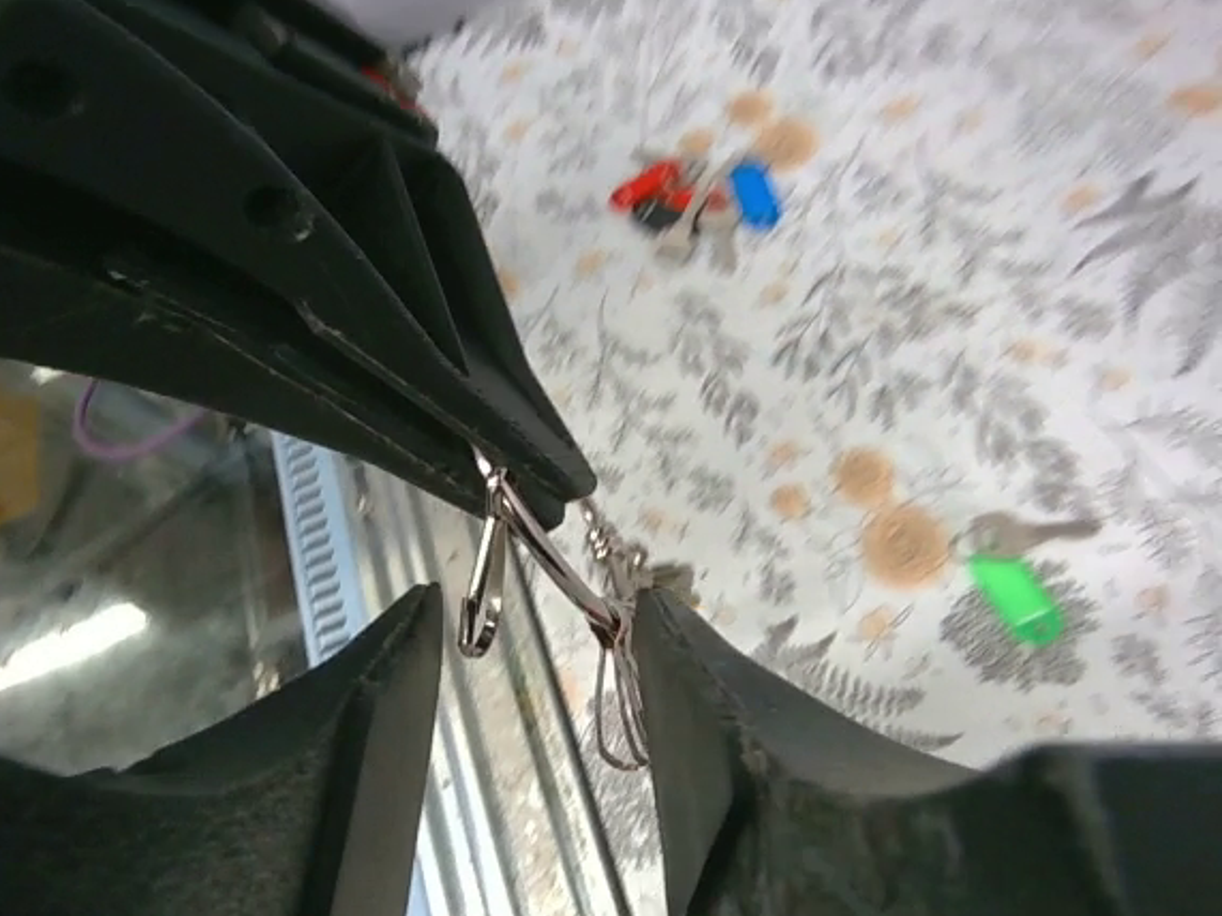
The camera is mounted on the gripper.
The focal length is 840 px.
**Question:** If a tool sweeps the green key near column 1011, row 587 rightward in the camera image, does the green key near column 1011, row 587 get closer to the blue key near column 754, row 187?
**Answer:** no

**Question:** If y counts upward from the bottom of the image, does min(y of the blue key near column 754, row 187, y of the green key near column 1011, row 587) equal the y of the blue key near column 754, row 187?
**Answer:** no

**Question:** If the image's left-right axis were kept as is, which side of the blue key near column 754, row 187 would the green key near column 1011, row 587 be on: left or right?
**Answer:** right

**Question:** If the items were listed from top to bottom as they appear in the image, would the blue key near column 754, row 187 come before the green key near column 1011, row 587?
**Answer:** yes

